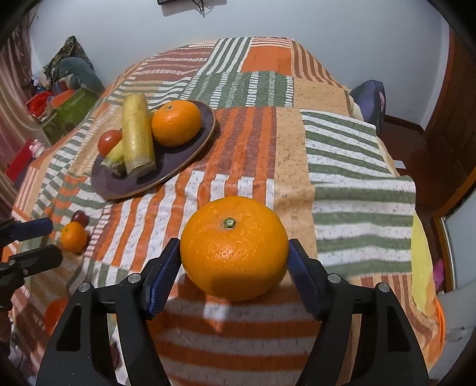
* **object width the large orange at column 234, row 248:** 6.1 centimeters
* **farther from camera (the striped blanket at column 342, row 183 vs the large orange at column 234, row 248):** The striped blanket
